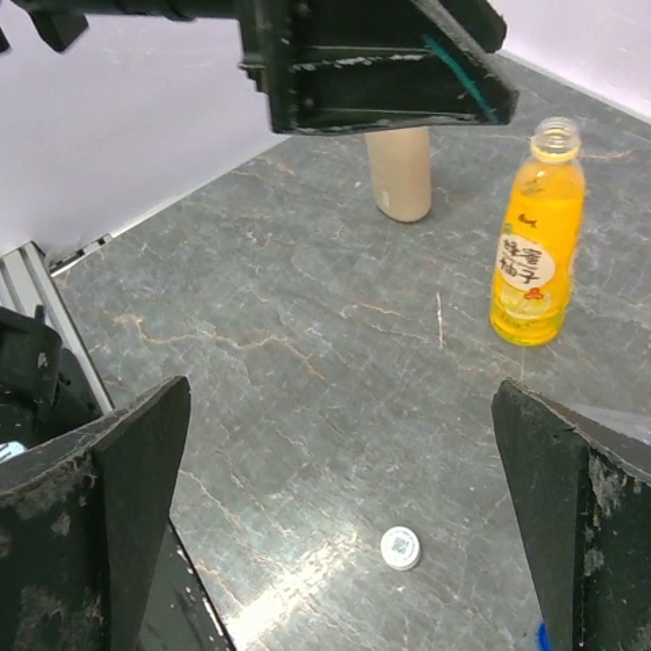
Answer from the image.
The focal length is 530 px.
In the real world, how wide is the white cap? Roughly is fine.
3 cm

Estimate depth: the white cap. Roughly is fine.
41 cm

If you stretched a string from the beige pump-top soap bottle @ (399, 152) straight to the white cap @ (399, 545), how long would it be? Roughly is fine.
37 cm

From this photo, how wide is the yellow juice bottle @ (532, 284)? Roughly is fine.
5 cm

